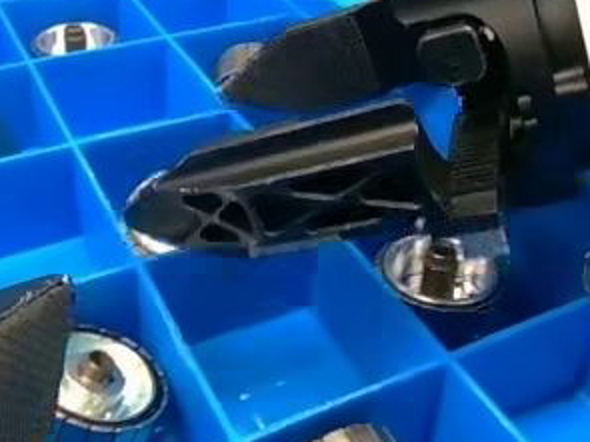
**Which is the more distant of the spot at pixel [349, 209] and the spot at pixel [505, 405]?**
The spot at pixel [505, 405] lies farther out.

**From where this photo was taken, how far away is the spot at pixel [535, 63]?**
The spot at pixel [535, 63] sits about 6.0 inches away.

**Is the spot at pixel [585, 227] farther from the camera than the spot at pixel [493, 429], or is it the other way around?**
Probably the spot at pixel [585, 227].

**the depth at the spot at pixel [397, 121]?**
It's 6.1 inches away.

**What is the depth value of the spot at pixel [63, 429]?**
Approximately 6.4 inches.

